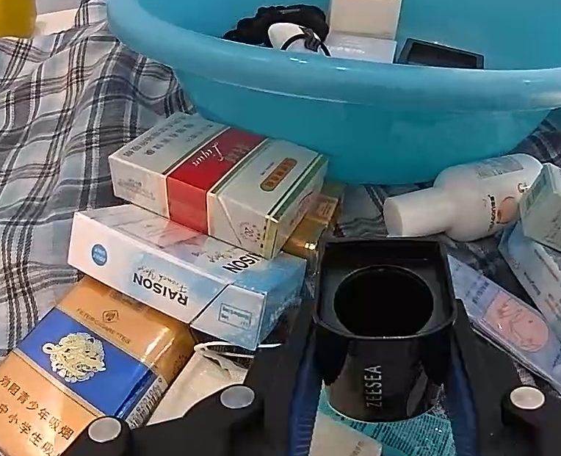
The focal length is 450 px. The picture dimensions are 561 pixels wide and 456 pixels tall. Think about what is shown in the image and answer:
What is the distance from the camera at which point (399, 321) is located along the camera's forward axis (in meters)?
0.110

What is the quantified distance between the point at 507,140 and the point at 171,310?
0.590 feet

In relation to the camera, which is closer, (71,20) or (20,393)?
(20,393)

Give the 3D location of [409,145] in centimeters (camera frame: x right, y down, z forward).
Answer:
(5.9, -3.8, 19.9)

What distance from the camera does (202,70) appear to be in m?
0.164

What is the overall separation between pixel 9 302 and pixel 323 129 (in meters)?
0.172

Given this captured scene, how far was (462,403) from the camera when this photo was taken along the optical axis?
0.079 meters

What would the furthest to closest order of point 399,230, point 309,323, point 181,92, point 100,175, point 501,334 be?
point 181,92 > point 100,175 > point 399,230 > point 501,334 > point 309,323

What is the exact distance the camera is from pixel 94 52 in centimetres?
33.7

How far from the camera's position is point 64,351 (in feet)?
0.481

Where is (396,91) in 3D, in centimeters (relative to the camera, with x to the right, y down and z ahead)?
(3.8, -4.7, 14.5)

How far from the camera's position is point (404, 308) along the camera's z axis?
0.106 metres

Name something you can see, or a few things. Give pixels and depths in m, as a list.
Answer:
- white box (363, 2): 0.331 m
- RAISON box (175, 272): 0.157 m
- blue basin (366, 64): 0.149 m
- white bottle (462, 196): 0.200 m
- black ZEESEA container (383, 324): 0.112 m

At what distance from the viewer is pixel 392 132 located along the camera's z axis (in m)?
0.190

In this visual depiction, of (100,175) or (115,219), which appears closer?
(115,219)

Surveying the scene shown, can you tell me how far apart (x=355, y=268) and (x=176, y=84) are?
0.276m

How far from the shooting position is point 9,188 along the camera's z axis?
0.250 metres

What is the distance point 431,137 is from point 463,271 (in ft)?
0.203
